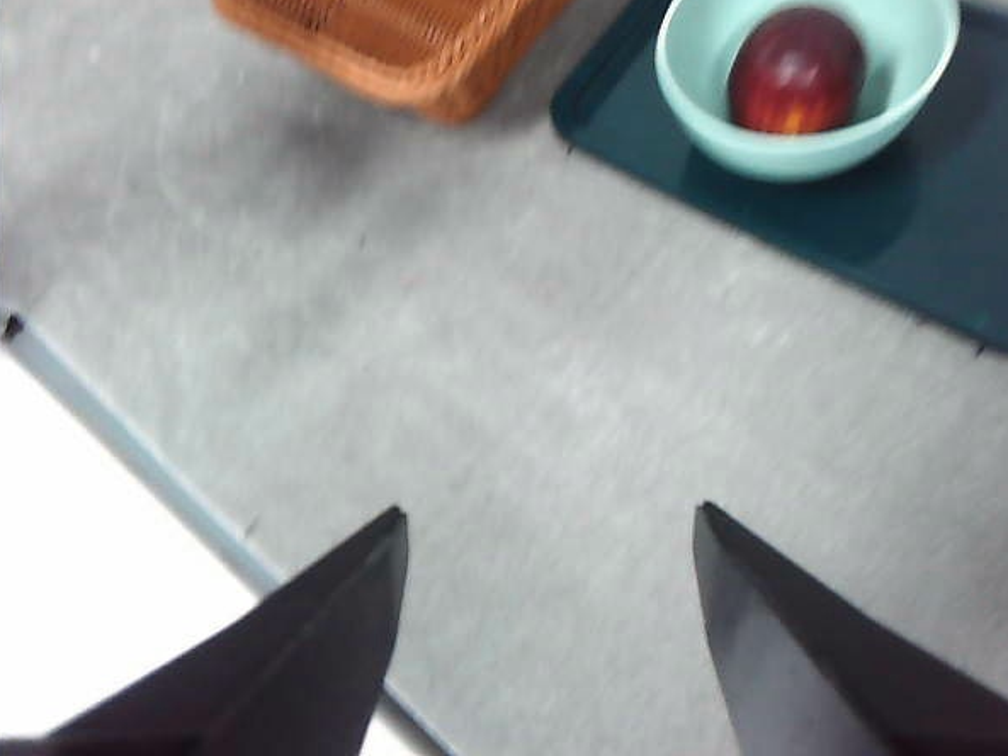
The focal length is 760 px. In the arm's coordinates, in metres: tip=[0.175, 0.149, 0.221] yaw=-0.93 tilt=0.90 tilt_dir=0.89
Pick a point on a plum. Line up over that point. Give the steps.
Plum: pixel (796, 68)
Where the gripper would land: (702, 660)
Gap right in the picture ≈ 0.066 m
Gap up in the picture ≈ 0.219 m
Picture right, in the arm's axes = (cos(yaw), sin(yaw)) = (cos(-0.93), sin(-0.93)) = (0.598, -0.802)
Picture up, in the arm's axes = (-sin(yaw), cos(yaw)) = (0.802, 0.598)
Move = gap right × picture right + gap up × picture up = 0.066 × (0.598, -0.802) + 0.219 × (0.802, 0.598) = (0.215, 0.078) m
Target = tip + move = (0.175, 0.149) + (0.215, 0.078) = (0.390, 0.227) m
Distance to move = √(0.215² + 0.078²) = 0.229 m
Lined up before the move (within 0.02 m)? 0.229 ≥ 0.02, so no
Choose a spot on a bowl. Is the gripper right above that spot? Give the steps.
Bowl: pixel (806, 135)
Where the gripper would land: (702, 660)
Gap right in the picture ≈ 0.068 m
Gap up in the picture ≈ 0.201 m
Picture right, in the arm's axes = (cos(yaw), sin(yaw)) = (cos(-0.93), sin(-0.93)) = (0.598, -0.802)
Picture up, in the arm's axes = (-sin(yaw), cos(yaw)) = (0.802, 0.598)
Move = gap right × picture right + gap up × picture up = 0.068 × (0.598, -0.802) + 0.201 × (0.802, 0.598) = (0.202, 0.066) m
Target = tip + move = (0.175, 0.149) + (0.202, 0.066) = (0.377, 0.215) m
Distance to move = √(0.202² + 0.066²) = 0.213 m
Lined up (within 0.02 m)? 0.213 ≥ 0.02, so no
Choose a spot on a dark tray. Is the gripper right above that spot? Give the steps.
Dark tray: pixel (978, 230)
Where the gripper would land: (702, 660)
Gap right in the picture ≈ 0.132 m
Gap up in the picture ≈ 0.166 m
Picture right, in the arm's axes = (cos(yaw), sin(yaw)) = (cos(-0.93), sin(-0.93)) = (0.598, -0.802)
Picture up, in the arm's axes = (-sin(yaw), cos(yaw)) = (0.802, 0.598)
Move = gap right × picture right + gap up × picture up = 0.132 × (0.598, -0.802) + 0.166 × (0.802, 0.598) = (0.212, -0.007) m
Target = tip + move = (0.175, 0.149) + (0.212, -0.007) = (0.387, 0.142) m
Distance to move = √(0.212² + (-0.007)²) = 0.212 m
Lined up (within 0.02 m)? 0.212 ≥ 0.02, so no
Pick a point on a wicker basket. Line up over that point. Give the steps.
Wicker basket: pixel (402, 16)
Where the gripper would land: (702, 660)
Gap right in the picture ≈ -0.146 m
Gap up in the picture ≈ 0.367 m
Picture right, in the arm's axes = (cos(yaw), sin(yaw)) = (cos(-0.93), sin(-0.93)) = (0.598, -0.802)
Picture up, in the arm's axes = (-sin(yaw), cos(yaw)) = (0.802, 0.598)
Move = gap right × picture right + gap up × picture up = -0.146 × (0.598, -0.802) + 0.367 × (0.802, 0.598) = (0.207, 0.337) m
Target = tip + move = (0.175, 0.149) + (0.207, 0.337) = (0.382, 0.486) m
Distance to move = √(0.207² + 0.337²) = 0.395 m
Lined up before the move (within 0.02 m)? 0.395 ≥ 0.02, so no
